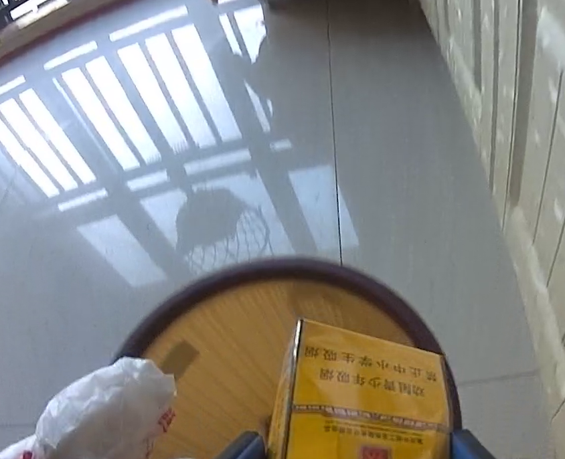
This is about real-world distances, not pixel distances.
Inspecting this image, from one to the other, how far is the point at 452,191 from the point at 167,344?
48.2cm

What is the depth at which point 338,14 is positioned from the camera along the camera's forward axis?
1122 mm

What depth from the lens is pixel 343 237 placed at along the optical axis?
2.268 feet

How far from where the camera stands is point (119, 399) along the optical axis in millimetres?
208

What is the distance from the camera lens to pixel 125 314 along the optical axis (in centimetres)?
72.7

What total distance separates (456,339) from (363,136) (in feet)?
1.301

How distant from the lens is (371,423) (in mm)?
120

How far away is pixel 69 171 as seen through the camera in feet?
3.422

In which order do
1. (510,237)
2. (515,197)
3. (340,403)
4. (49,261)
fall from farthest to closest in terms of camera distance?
(49,261) → (510,237) → (515,197) → (340,403)

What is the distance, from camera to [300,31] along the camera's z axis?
43.86 inches

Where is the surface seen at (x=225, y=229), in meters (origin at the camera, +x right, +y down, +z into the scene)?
(-0.088, -0.002, 0.771)

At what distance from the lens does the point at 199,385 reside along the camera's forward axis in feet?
1.323

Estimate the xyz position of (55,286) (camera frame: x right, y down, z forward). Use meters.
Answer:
(-0.409, 0.085, 0.824)

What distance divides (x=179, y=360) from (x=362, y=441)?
0.947 feet

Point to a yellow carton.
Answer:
[363,429]

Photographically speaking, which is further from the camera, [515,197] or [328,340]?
[515,197]

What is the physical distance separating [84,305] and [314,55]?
0.673 meters

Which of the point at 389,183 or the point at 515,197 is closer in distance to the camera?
the point at 515,197
